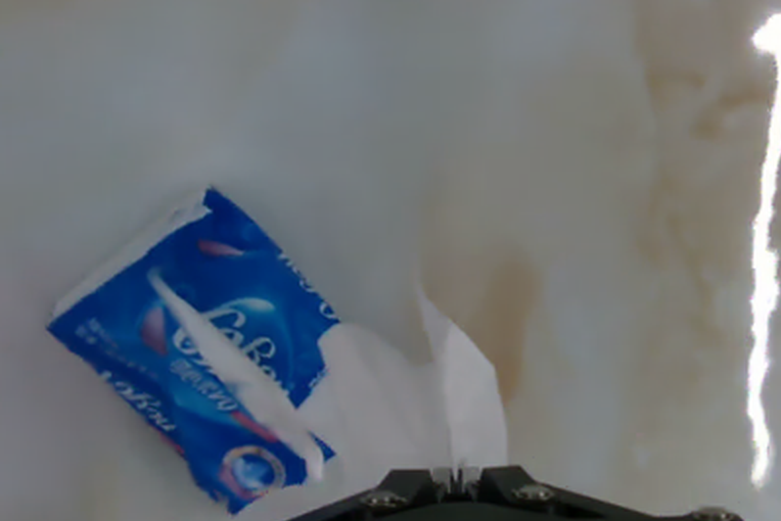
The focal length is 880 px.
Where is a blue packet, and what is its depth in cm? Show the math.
Position in the image: (206, 247)
Edge pixels: (149, 423), (301, 275)
Size in the image = sqrt((301 - 149)^2 + (423 - 275)^2) = 212 px
True size ≈ 10.3 cm
Depth = focal length * true size / size in the image = 880 * 10.3 / 212 = 42.8 cm
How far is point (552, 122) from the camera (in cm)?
48.7
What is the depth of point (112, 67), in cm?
42.8
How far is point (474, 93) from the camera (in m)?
0.474
